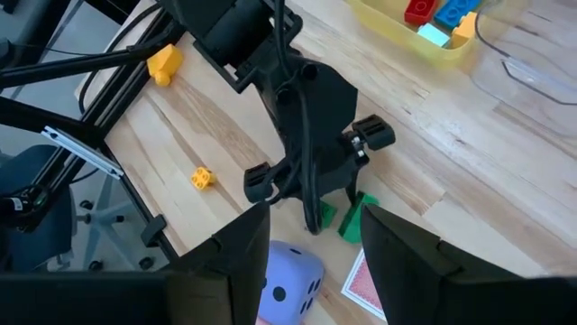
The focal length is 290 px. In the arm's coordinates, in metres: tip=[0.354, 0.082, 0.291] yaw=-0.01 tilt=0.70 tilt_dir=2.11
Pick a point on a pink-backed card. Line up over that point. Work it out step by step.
Pink-backed card: at (359, 290)
Where the gripper would land: (392, 225)
Error right in the image ≈ -0.042 m
Error up in the image ≈ -0.078 m
Image right, in the arm's axes = (cos(yaw), sin(yaw)) = (cos(-0.01), sin(-0.01)) = (1.000, -0.010)
Image up, in the arm's axes = (-sin(yaw), cos(yaw)) = (0.010, 1.000)
Move = error right × image right + error up × image up = -0.042 × (1.000, -0.010) + (-0.078) × (0.010, 1.000) = (-0.043, -0.078) m
New position = tip + move = (0.354, 0.082) + (-0.043, -0.078) = (0.311, 0.004) m
Distance to move = √((-0.043)² + (-0.078)²) = 0.089 m
Lined up already (within 0.02 m)? 0.089 ≥ 0.02, so no
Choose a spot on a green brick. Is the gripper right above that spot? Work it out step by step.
Green brick: at (349, 229)
Where the gripper would land: (392, 225)
Error right in the image ≈ -0.051 m
Error up in the image ≈ -0.006 m
Image right, in the arm's axes = (cos(yaw), sin(yaw)) = (cos(-0.01), sin(-0.01)) = (1.000, -0.010)
Image up, in the arm's axes = (-sin(yaw), cos(yaw)) = (0.010, 1.000)
Move = error right × image right + error up × image up = -0.051 × (1.000, -0.010) + (-0.006) × (0.010, 1.000) = (-0.051, -0.005) m
New position = tip + move = (0.354, 0.082) + (-0.051, -0.005) = (0.303, 0.077) m
Distance to move = √((-0.051)² + (-0.005)²) = 0.051 m
Lined up (within 0.02 m)? 0.051 ≥ 0.02, so no
